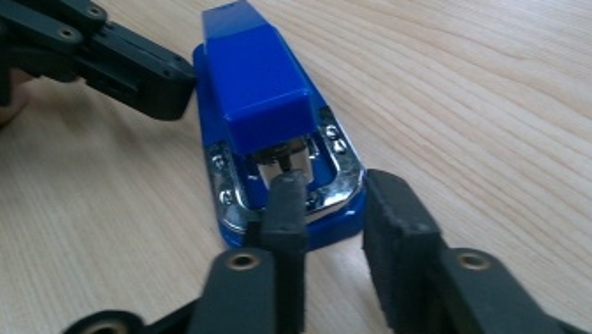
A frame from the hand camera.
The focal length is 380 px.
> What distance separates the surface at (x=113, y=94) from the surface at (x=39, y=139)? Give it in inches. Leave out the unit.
3.0
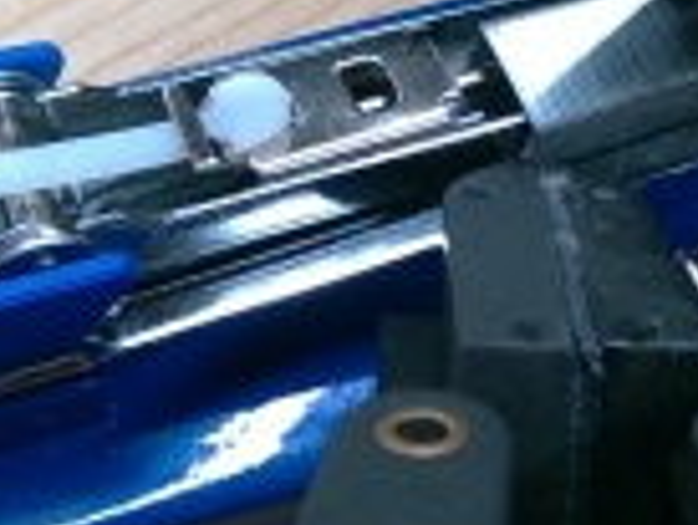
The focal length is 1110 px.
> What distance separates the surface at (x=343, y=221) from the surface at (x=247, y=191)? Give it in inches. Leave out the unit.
0.4
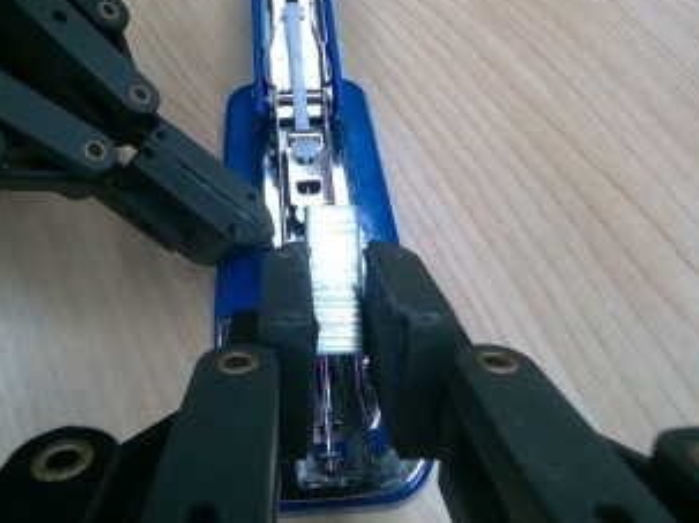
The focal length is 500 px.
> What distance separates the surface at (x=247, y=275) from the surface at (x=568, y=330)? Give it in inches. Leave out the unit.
3.9
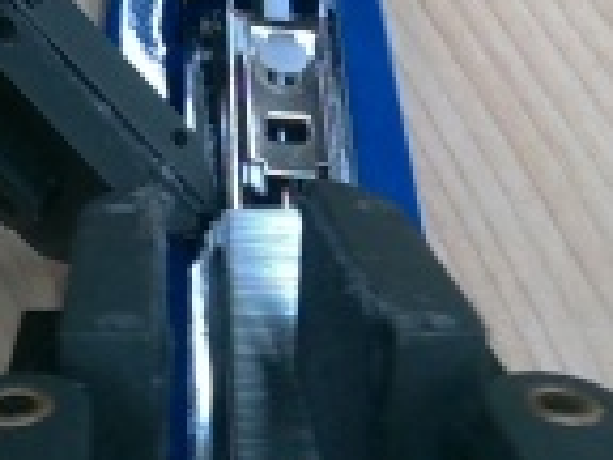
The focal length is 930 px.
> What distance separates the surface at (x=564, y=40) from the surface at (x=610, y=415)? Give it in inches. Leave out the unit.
5.2
